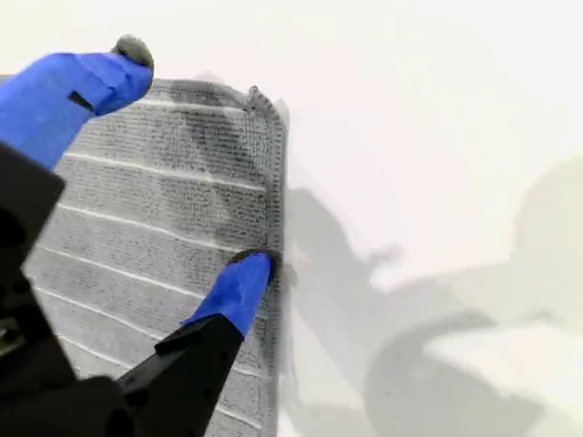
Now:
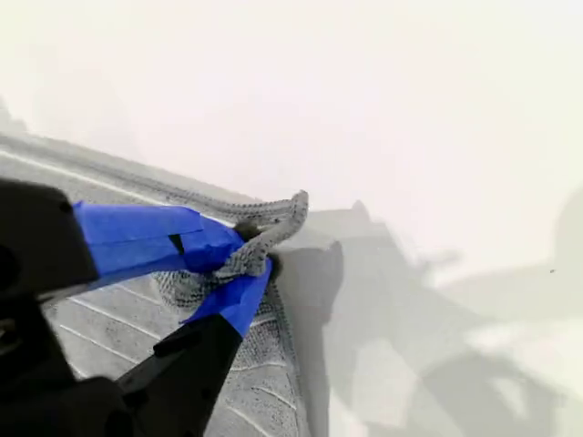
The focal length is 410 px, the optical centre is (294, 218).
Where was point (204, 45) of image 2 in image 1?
out of view
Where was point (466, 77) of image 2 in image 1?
out of view
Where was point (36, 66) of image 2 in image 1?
out of view
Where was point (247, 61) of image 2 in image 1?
out of view
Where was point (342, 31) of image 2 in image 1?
out of view
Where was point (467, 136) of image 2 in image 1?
out of view
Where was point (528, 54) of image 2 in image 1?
out of view
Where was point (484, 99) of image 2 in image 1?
out of view
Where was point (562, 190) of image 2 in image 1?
out of view
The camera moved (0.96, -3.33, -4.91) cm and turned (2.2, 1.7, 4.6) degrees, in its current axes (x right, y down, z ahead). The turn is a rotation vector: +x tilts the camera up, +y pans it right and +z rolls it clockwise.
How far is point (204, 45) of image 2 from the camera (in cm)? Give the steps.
Match in image 1: out of view, so can't triangulate
Depth: about 18.8 cm
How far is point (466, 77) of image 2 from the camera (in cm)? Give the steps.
Match in image 1: out of view, so can't triangulate
Depth: about 14.1 cm
